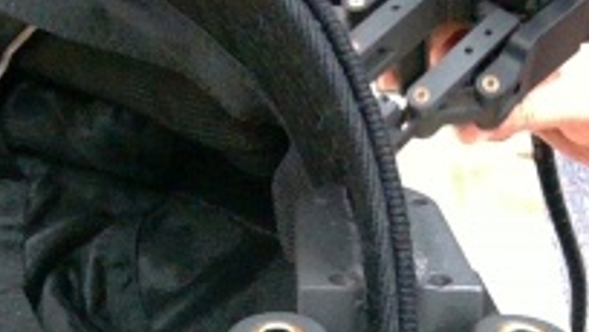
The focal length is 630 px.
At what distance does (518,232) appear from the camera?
32.1cm

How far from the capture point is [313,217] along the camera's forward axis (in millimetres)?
105

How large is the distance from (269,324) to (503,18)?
7.04 inches

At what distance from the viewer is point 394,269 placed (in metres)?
0.078

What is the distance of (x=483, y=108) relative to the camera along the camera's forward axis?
210 mm

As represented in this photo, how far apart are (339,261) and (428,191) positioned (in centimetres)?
25.8

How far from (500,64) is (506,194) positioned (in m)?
0.145

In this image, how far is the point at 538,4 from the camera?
220 mm

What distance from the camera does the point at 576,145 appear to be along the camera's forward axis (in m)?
0.279

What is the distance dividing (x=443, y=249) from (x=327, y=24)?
0.036m

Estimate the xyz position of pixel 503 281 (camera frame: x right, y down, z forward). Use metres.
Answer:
(0.101, 0.056, 0.299)

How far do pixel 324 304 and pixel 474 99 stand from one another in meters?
0.147

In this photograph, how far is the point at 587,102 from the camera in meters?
0.252

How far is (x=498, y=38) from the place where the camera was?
21.5cm

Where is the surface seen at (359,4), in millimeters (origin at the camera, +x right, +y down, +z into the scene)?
(25, -63, 248)

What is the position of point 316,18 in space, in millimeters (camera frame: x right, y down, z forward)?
(3, -19, 82)

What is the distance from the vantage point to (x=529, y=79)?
216 mm
